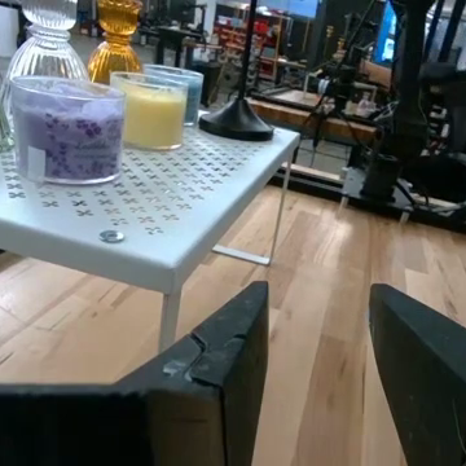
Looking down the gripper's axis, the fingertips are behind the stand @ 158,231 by 8.0 centimeters.
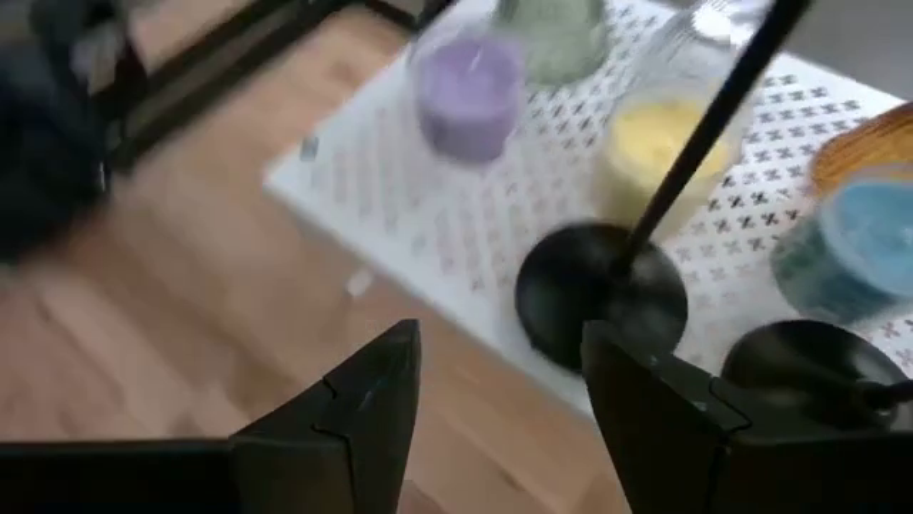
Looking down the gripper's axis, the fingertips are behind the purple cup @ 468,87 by 12.2 centimeters.
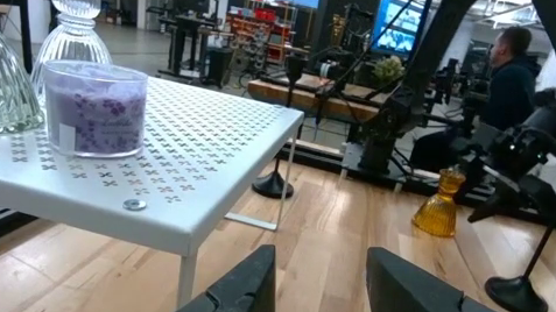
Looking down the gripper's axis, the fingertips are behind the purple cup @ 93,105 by 10.6 centimeters.
